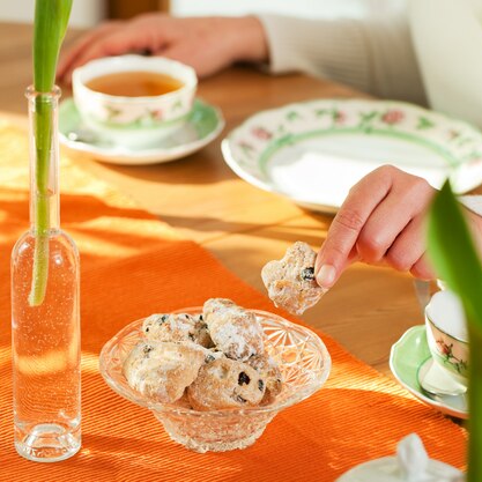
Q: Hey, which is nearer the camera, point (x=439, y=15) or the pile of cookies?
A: the pile of cookies
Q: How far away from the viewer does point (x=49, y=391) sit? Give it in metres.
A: 1.0 m
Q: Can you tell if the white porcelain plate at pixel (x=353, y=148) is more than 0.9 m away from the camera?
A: yes
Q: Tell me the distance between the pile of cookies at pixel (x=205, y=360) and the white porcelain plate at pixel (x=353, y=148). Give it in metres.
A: 0.6 m
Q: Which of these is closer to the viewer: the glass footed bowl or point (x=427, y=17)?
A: the glass footed bowl
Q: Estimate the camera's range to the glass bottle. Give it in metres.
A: 1.0 m
